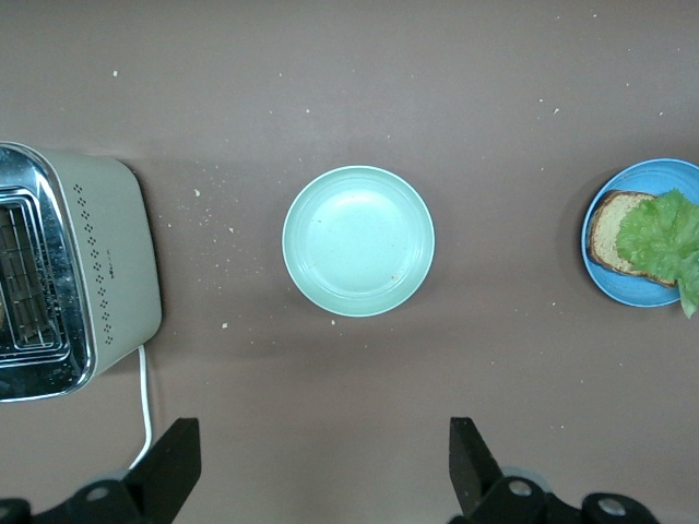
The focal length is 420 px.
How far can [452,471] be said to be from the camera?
0.471 ft

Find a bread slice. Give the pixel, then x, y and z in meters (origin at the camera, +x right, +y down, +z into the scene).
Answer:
(608,231), at (0.335, -0.046, 0.551)

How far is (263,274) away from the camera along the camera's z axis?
1.899 feet

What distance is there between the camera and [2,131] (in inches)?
21.31

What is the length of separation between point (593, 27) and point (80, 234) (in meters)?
0.643

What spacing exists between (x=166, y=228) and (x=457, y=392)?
466 millimetres

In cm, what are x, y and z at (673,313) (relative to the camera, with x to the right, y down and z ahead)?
(45.6, 6.7, 59.6)

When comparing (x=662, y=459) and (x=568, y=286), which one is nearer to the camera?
(x=568, y=286)

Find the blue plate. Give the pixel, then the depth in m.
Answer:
(612, 286), 0.572 m

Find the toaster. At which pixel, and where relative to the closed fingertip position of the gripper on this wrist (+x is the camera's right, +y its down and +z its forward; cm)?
(110, 263), offset (-24.9, -6.6, 28.6)

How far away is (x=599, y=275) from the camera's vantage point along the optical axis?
1.867ft

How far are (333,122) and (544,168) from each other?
286 mm

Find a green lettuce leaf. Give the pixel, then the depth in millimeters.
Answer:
(661, 234), 533 millimeters

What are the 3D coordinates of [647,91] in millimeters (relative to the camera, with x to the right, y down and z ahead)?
(382, -229, 546)

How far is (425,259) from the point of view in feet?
1.840

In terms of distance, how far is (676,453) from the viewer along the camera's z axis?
63.3cm

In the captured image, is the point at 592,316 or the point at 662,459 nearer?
the point at 592,316

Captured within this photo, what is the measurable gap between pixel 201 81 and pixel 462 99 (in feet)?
1.100

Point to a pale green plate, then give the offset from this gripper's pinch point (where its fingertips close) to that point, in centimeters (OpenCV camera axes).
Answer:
(359, 241), offset (1.9, -9.6, 40.5)

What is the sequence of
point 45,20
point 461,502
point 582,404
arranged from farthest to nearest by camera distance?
1. point 582,404
2. point 45,20
3. point 461,502

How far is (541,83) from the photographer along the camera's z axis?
54.2 cm

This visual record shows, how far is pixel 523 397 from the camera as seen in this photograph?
0.614 metres
